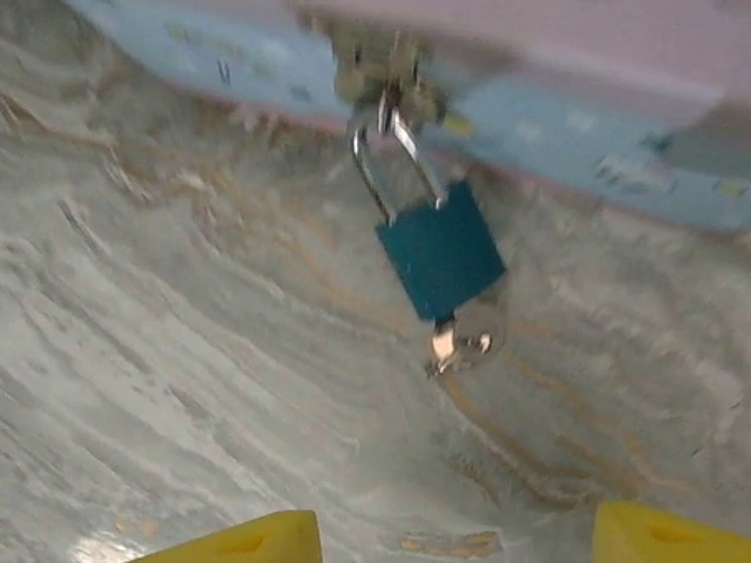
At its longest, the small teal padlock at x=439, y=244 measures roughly 1.8 inches.
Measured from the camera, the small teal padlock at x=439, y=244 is 5.6 inches away.
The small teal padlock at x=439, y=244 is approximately 0.9 inches in width.
